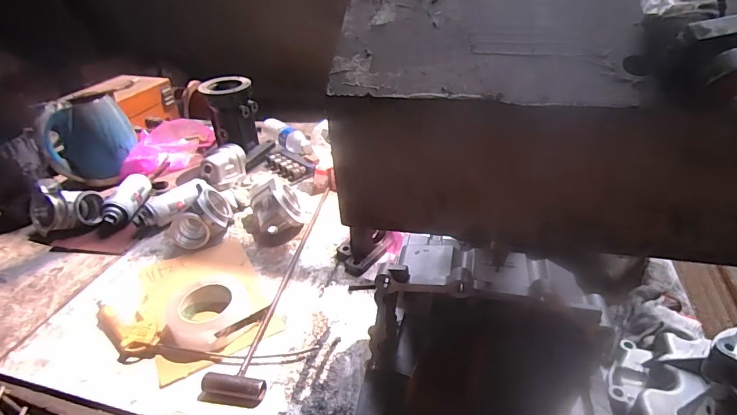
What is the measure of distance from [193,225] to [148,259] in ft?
0.36

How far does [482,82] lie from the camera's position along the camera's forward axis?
0.24 metres

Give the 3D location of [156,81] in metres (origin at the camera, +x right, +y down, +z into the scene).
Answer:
(-0.650, -0.386, 1.297)

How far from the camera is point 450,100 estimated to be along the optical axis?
0.24 meters

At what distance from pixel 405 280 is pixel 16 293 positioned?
74.4cm

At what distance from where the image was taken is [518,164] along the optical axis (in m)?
0.26

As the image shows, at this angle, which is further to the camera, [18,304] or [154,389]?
[18,304]

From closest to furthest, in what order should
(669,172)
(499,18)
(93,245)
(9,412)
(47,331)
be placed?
(669,172), (499,18), (9,412), (47,331), (93,245)

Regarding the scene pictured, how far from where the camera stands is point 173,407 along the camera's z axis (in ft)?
1.88

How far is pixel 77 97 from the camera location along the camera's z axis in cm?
108.3

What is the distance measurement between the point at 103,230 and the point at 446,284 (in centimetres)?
80.0

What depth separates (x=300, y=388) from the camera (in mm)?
585

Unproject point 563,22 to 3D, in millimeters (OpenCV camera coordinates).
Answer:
(121, -115, 258)

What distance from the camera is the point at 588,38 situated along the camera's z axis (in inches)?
9.83

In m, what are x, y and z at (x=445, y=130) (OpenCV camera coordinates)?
(0.047, -0.047, 0.254)

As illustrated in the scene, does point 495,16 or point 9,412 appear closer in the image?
point 495,16

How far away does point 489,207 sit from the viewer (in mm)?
291

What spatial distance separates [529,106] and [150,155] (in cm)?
110.5

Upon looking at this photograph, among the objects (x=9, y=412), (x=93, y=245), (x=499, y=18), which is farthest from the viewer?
(x=93, y=245)

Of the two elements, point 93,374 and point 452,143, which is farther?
point 93,374

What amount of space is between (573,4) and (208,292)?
651 mm

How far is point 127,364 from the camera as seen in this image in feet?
2.06

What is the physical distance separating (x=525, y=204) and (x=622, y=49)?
10.8 centimetres
